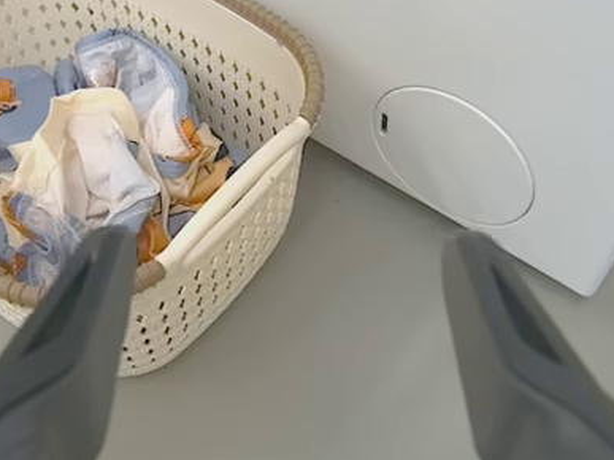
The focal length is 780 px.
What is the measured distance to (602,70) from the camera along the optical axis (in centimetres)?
34.0

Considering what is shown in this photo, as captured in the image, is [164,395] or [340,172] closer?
[164,395]

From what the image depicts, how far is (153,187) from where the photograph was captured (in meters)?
0.412

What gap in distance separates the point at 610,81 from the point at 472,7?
6.8 centimetres

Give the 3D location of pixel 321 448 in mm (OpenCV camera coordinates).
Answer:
(6, 116, 447)

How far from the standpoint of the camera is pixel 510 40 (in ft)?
1.182

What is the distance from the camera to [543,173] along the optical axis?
16.21 inches

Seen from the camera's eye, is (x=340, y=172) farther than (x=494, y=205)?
Yes

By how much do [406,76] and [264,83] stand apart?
9.2cm

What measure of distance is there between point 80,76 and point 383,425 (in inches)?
11.62

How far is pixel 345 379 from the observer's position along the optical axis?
1.534 ft

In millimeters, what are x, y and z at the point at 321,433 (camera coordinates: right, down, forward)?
(6, 109, 451)

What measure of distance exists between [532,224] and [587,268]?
37 millimetres

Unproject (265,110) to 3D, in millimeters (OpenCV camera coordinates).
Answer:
(-26, -73, 481)

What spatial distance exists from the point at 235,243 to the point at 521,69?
0.161m

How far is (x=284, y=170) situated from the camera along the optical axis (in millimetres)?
387

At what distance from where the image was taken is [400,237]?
519 millimetres

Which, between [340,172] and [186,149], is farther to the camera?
[340,172]

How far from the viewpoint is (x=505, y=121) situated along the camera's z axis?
403 millimetres

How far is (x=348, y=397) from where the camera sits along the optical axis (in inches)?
18.20

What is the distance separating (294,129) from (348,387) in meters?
0.161
